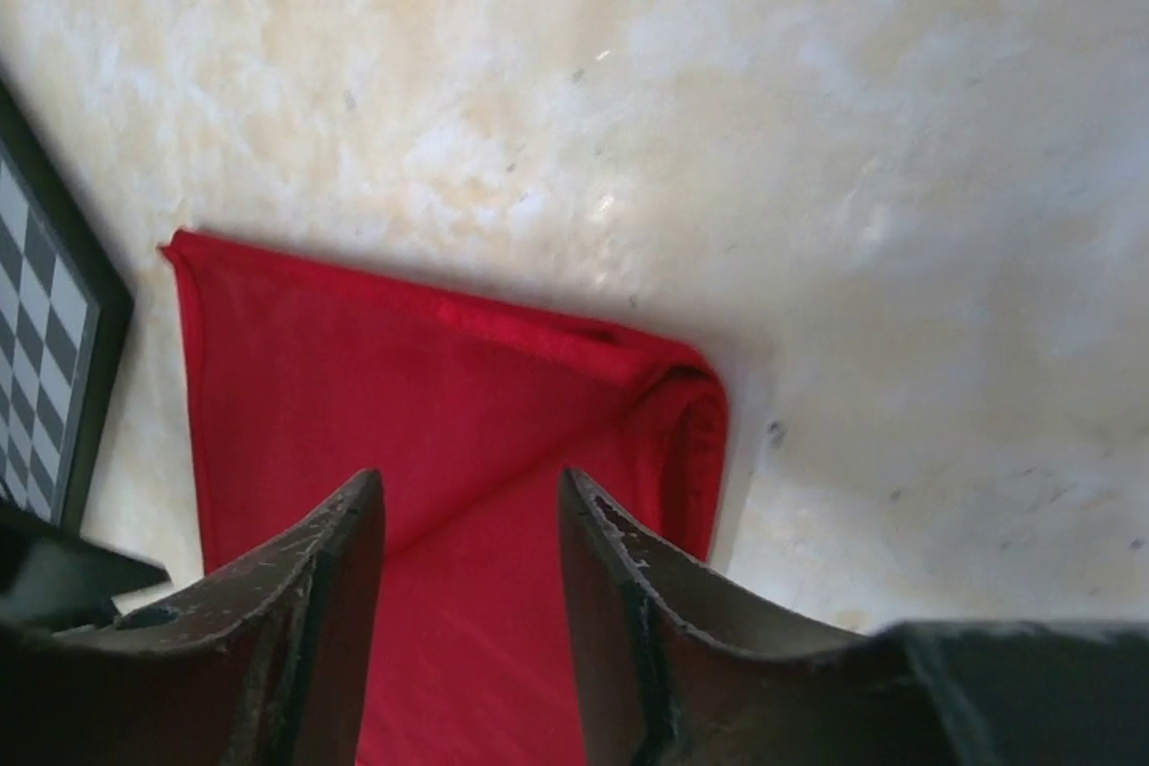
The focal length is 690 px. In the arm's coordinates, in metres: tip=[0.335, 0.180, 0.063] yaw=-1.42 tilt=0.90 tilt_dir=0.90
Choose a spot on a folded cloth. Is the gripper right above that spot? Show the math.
Folded cloth: at (450, 375)
Where the gripper would land: (581, 434)
Error right in the picture ≈ -0.048 m
Error up in the picture ≈ 0.008 m
Picture right, in the arm's axes = (cos(yaw), sin(yaw)) = (cos(-1.42), sin(-1.42)) = (0.150, -0.989)
Picture up, in the arm's axes = (-sin(yaw), cos(yaw)) = (0.989, 0.150)
Move = error right * picture right + error up * picture up = -0.048 * (0.150, -0.989) + 0.008 * (0.989, 0.150) = (0.001, 0.049) m
Target = tip + move = (0.335, 0.180) + (0.001, 0.049) = (0.336, 0.229) m
Distance to move = sqrt(0.001^2 + 0.049^2) = 0.049 m
Lined up (within 0.02 m)? 0.049 >= 0.02, so no
